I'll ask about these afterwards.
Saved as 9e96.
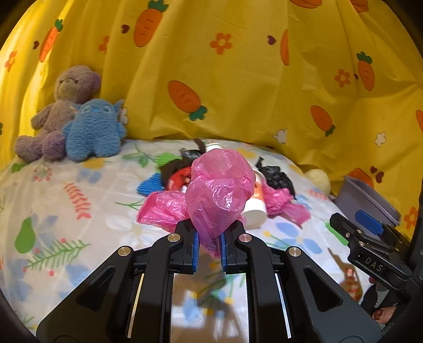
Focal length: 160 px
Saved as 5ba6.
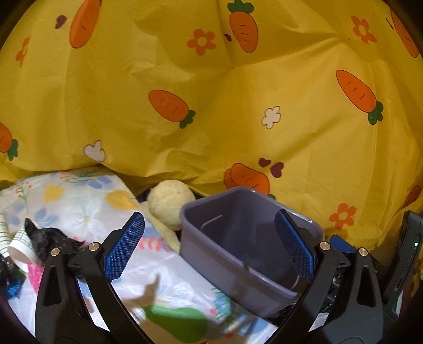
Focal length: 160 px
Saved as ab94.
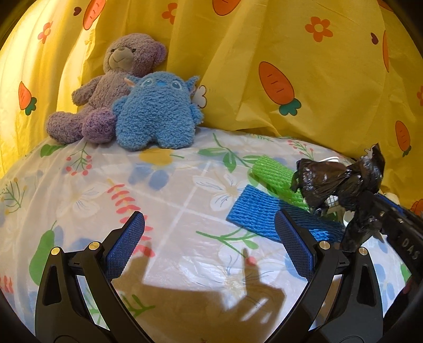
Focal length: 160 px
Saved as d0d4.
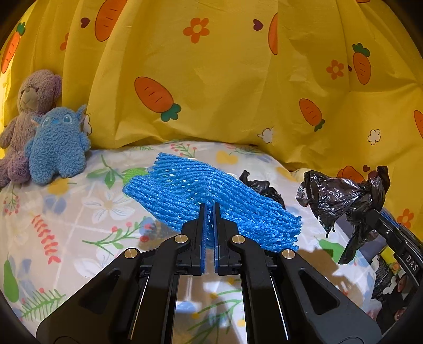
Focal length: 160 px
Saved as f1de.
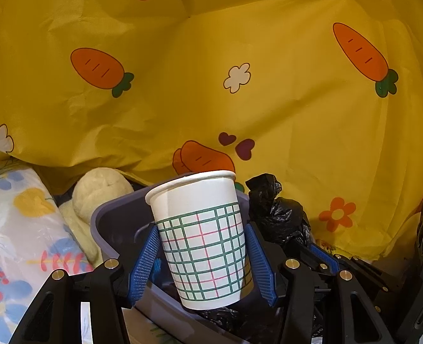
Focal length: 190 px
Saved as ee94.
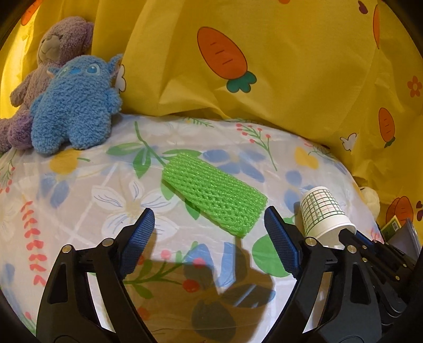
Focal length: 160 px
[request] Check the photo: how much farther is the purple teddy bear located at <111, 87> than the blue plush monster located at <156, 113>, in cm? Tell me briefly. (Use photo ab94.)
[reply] Around 4.9 cm deeper.
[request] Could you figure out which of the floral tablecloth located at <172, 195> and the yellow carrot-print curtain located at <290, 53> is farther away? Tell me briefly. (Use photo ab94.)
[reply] Looks like the yellow carrot-print curtain.
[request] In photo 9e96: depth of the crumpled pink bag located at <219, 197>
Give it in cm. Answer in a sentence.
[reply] Its depth is about 8.0 cm.
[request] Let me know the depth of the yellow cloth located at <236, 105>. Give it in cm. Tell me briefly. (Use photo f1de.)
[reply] About 36.1 cm from the camera.
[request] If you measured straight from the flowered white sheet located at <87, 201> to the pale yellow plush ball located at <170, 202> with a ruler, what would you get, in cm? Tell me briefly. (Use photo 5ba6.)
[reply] Close to 20.3 cm.
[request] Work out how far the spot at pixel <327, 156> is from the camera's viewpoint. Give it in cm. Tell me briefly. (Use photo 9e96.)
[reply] About 60.6 cm from the camera.
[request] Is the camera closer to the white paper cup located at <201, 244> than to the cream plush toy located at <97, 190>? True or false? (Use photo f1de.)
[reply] true
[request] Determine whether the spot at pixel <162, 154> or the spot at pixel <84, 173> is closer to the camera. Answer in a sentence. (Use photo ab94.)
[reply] The spot at pixel <84, 173> is the nearer one.
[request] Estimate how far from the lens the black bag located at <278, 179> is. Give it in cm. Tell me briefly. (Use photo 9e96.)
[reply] Roughly 31.1 cm.
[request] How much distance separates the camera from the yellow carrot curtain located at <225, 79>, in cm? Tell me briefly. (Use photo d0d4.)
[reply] About 36.0 cm from the camera.
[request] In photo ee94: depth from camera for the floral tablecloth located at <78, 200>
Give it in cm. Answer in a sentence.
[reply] It's 14.3 cm away.
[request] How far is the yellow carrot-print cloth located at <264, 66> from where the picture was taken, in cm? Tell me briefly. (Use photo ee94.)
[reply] Roughly 26.8 cm from the viewpoint.
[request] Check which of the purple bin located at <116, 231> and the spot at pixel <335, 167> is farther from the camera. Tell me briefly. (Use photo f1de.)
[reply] Looks like the spot at pixel <335, 167>.
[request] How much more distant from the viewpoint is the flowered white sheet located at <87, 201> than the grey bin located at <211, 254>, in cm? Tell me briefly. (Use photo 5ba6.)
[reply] Roughly 7.1 cm farther from the camera.
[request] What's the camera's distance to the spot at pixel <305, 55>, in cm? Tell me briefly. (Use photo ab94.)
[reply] About 28.1 cm from the camera.
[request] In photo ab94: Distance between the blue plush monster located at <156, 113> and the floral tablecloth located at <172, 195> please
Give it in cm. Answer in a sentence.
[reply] My estimate is 16.5 cm.
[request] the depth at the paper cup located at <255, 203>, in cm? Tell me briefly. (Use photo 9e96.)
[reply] Close to 22.8 cm.
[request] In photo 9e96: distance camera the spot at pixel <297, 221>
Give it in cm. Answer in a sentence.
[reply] That's 26.3 cm.
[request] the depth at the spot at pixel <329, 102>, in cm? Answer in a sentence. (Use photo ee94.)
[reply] It's 23.6 cm away.
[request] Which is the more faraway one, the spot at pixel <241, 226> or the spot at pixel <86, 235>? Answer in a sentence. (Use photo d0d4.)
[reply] The spot at pixel <86, 235> lies farther out.
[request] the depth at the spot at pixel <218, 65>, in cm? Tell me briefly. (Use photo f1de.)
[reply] Roughly 36.6 cm.
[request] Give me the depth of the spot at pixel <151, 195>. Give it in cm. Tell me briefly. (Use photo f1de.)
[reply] 10.6 cm.
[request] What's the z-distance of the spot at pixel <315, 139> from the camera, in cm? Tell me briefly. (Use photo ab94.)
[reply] About 38.1 cm from the camera.
